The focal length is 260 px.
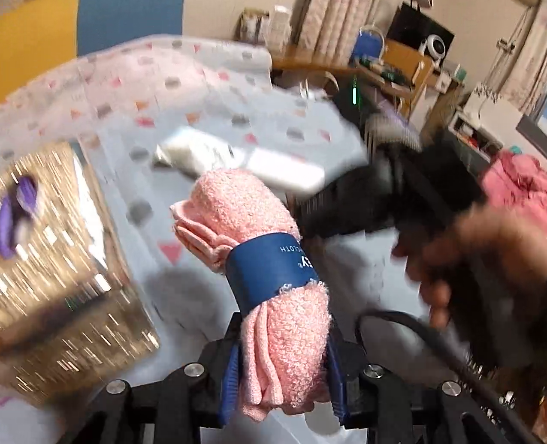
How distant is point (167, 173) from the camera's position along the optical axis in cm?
31.8

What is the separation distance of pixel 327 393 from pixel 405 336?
0.585 feet

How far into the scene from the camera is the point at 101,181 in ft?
0.938

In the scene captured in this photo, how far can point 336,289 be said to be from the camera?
0.243 metres

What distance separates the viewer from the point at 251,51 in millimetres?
707

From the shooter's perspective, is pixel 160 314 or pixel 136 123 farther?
pixel 136 123

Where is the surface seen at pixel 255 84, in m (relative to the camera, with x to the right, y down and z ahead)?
(-0.049, -0.356, 0.613)

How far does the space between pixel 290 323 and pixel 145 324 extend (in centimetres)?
10.8

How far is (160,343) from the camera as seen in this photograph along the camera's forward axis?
0.173 m

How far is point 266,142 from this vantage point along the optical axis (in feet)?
1.352

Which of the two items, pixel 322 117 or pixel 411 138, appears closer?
pixel 411 138

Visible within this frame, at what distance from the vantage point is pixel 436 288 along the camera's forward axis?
13.2 cm

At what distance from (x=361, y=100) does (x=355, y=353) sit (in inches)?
6.22

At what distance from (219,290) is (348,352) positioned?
0.158 m

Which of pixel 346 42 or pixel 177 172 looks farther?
pixel 346 42

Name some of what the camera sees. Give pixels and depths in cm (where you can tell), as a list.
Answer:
- blue paper band [272,268]
- rolled pink towel [259,251]: 10.8 cm

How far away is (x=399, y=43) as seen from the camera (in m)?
1.590

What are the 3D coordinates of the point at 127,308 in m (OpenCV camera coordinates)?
(-0.082, 0.046, 0.125)
